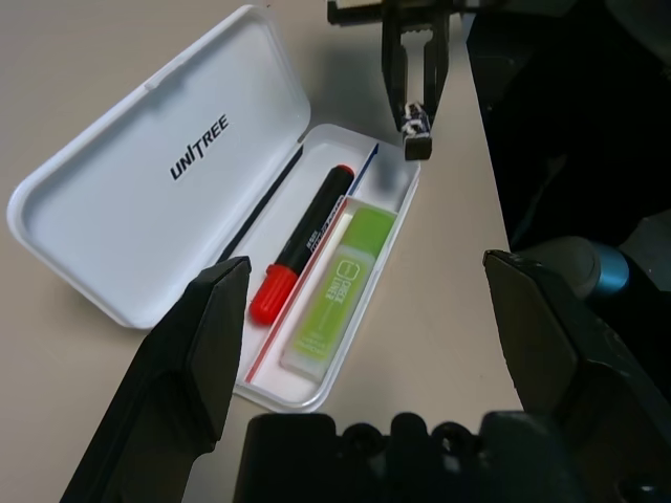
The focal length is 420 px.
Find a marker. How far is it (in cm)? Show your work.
Location: (283, 272)
Opposite edges: (289, 236), (314, 250)
Apparent size = sqrt((314 - 289)^2 + (250 - 236)^2) = 29 px
Real size: about 1.7 cm
Distance = focal length * real size / apparent size = 420 * 1.7 / 29 = 24.6 cm
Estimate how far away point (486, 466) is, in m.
0.057
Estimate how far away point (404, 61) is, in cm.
27.6
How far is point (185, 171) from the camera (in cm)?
22.4
